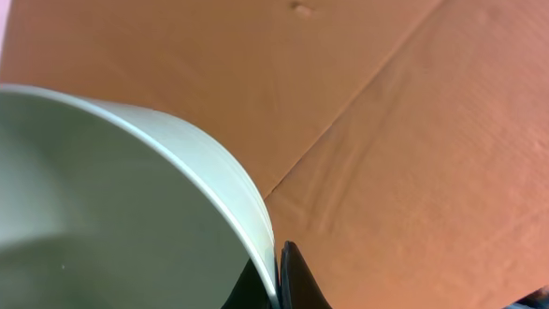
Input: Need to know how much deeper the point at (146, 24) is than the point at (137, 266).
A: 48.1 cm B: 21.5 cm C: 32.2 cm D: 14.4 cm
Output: B
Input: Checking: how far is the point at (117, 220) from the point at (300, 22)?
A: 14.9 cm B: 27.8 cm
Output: B
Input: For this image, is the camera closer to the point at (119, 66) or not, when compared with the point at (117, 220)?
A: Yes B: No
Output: B
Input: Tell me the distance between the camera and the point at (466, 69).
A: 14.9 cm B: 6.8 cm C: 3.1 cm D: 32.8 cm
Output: D
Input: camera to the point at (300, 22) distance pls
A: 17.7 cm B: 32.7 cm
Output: B
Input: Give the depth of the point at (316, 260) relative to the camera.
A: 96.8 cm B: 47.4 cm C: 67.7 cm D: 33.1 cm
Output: B
